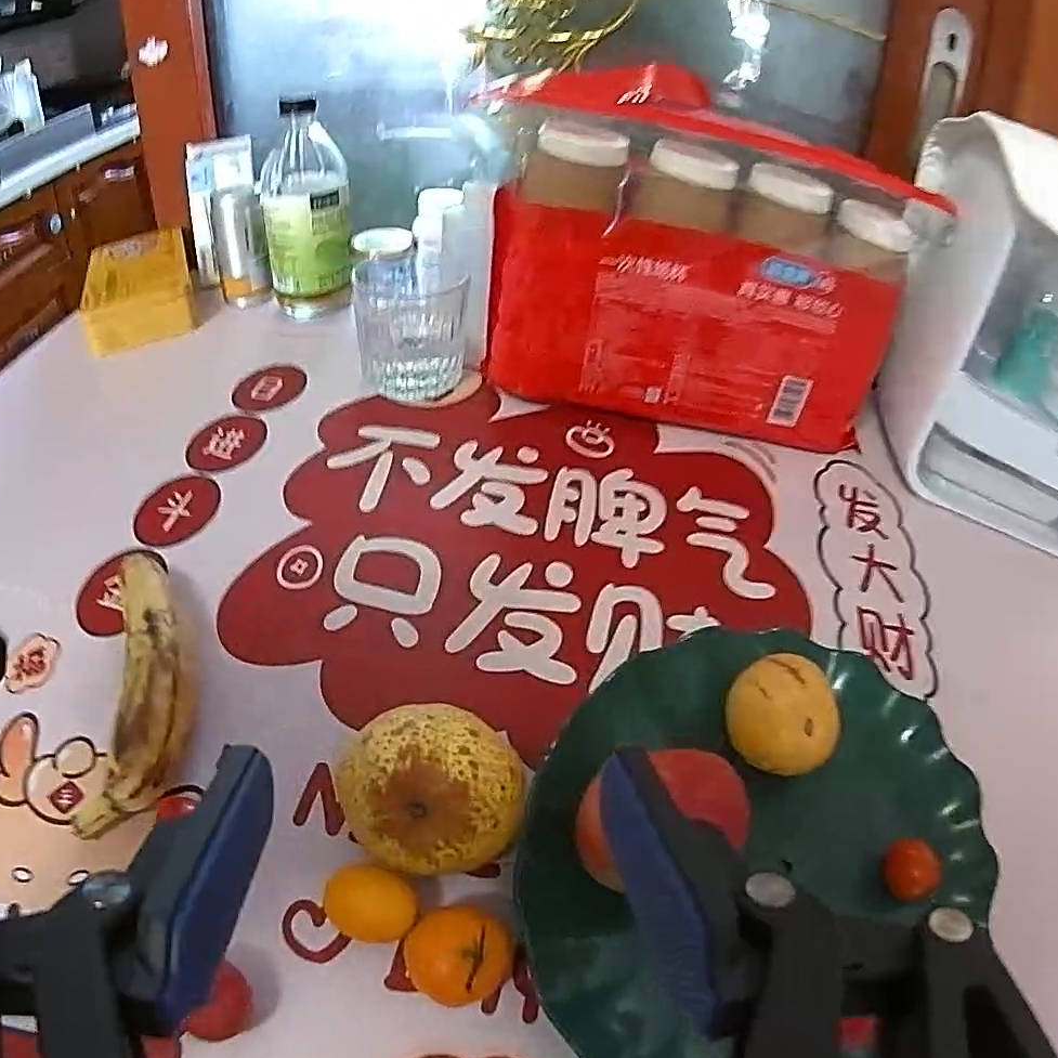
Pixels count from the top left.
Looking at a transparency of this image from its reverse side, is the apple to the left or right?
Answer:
Left.
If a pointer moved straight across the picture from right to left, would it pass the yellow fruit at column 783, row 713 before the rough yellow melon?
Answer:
Yes.
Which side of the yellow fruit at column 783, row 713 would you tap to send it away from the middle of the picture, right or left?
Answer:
Left.
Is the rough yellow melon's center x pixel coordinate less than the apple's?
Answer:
Yes.
